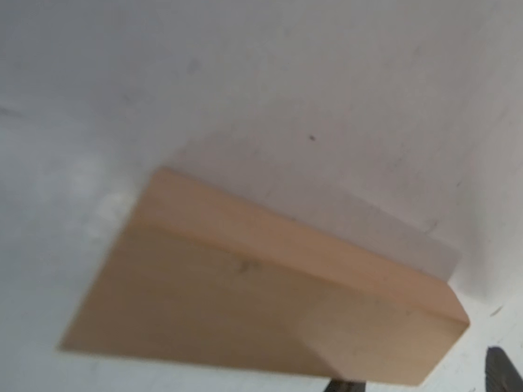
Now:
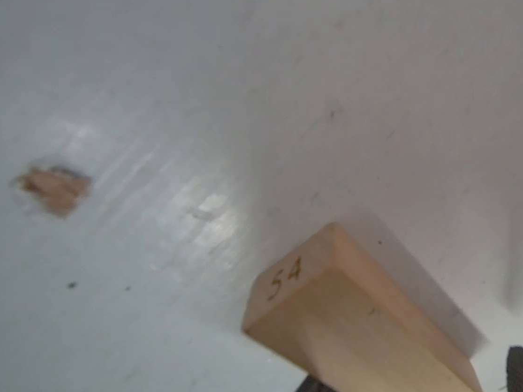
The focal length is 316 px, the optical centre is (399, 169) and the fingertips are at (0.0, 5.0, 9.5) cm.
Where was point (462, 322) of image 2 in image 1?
[430, 243]
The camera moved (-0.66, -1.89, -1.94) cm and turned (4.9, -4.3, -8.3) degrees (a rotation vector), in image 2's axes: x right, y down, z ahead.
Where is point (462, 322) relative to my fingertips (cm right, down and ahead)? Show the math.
Same point in image 1: (430, 243)
Lens distortion: small, but non-square pixels can throw off triangulation
Depth by eye ≈ 10.1 cm
Right of the camera ≈ 2.0 cm
Down from the camera ≈ 4.6 cm
Offset = (right, down, depth) - fingertips = (2.0, 4.6, 10.1) - (0.0, 5.0, 9.5) = (2.0, -0.4, 0.6) cm
Between the fingers? maybe
